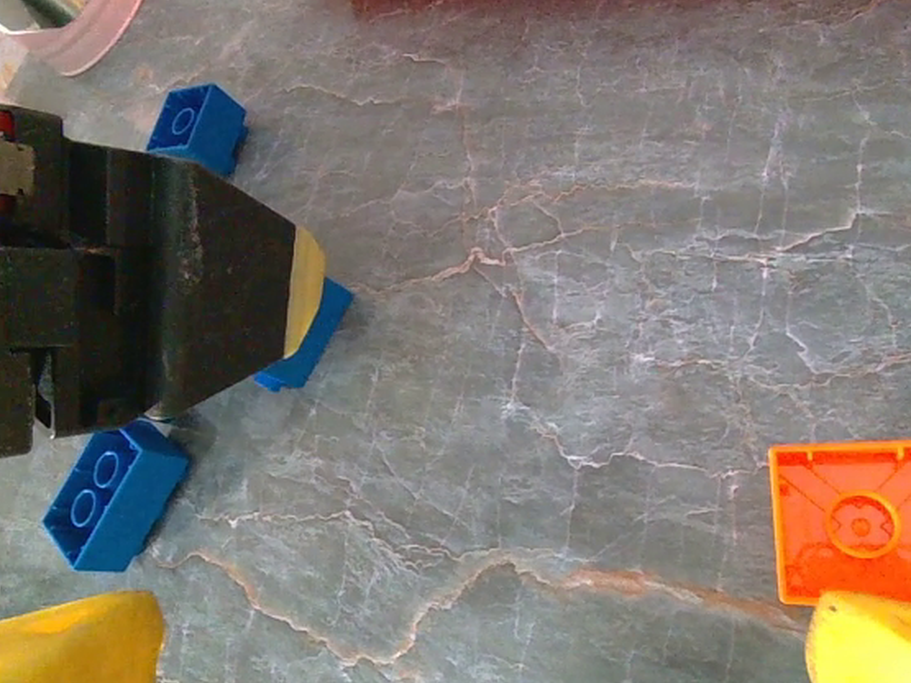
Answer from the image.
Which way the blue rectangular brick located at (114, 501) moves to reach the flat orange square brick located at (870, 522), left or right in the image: right.
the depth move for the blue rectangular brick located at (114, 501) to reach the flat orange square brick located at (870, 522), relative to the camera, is closer
